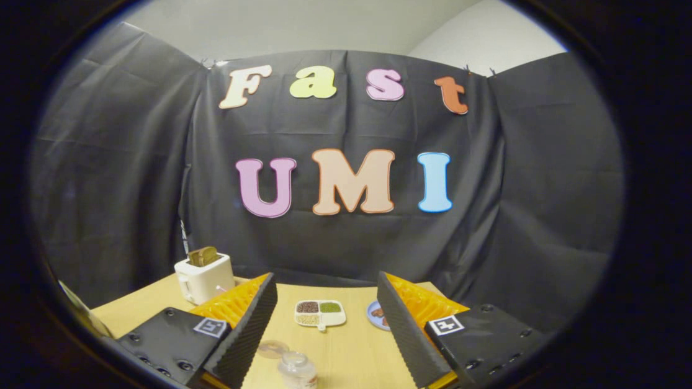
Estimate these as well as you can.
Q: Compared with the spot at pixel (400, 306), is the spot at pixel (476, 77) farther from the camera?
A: yes
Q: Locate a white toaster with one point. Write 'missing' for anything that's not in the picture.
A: (203, 276)
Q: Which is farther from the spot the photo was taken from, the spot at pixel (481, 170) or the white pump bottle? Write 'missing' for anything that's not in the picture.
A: missing
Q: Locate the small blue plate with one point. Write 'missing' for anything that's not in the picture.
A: (372, 313)
